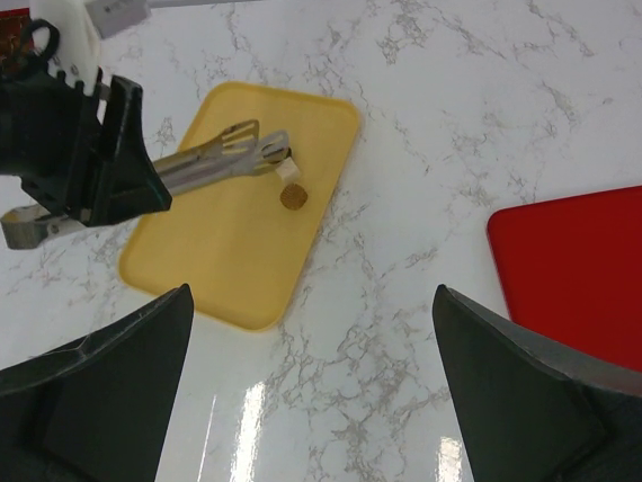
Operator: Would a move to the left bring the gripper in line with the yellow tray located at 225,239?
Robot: yes
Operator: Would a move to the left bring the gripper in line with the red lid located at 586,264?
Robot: no
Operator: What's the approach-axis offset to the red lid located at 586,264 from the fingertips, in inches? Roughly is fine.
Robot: Looking down the gripper's axis, the fingertips are behind the red lid located at 586,264 by 7 in.
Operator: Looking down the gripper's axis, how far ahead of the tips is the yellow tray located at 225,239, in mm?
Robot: The along-axis distance from the fingertips to the yellow tray located at 225,239 works out to 255 mm.
